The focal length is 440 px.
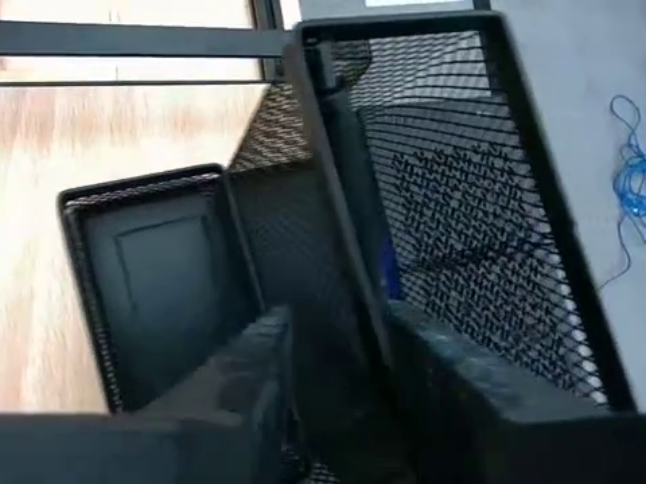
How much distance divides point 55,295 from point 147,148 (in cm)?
11.9

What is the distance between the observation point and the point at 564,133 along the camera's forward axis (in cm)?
146.2

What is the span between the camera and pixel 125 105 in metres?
0.31

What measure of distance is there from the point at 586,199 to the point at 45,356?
1.56 m

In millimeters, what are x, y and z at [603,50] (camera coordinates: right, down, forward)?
(999, -685, 1610)

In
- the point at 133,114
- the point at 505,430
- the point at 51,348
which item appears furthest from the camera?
the point at 133,114

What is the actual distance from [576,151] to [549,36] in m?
0.42

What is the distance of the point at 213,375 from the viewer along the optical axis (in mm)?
67

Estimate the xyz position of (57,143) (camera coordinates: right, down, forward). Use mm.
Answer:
(-184, -68, 287)

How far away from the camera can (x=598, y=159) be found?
149.1 centimetres

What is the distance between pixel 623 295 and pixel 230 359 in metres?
1.65

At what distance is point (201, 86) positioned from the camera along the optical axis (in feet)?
1.08

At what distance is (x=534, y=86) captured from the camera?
1.46m

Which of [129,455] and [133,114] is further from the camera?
[133,114]

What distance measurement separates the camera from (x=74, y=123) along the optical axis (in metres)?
0.29

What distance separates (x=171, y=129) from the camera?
0.32m

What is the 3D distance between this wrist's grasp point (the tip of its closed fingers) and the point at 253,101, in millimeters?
272

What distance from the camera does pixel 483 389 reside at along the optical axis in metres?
0.07

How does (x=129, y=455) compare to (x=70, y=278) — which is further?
(x=70, y=278)

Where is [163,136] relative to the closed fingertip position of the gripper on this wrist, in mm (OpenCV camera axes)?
(-121, -97, 203)

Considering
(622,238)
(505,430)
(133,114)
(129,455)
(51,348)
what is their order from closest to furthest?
(129,455) → (505,430) → (51,348) → (133,114) → (622,238)

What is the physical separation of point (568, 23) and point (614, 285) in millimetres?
924

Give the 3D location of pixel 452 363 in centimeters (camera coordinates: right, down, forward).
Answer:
(2.2, 2.0, 7.4)

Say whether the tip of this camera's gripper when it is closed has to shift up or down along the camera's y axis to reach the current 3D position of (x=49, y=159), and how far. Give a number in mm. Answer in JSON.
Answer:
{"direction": "up", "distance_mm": 76}

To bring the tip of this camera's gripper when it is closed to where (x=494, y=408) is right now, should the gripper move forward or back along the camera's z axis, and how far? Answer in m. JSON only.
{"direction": "back", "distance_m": 0.048}

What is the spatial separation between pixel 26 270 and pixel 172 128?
0.459 feet
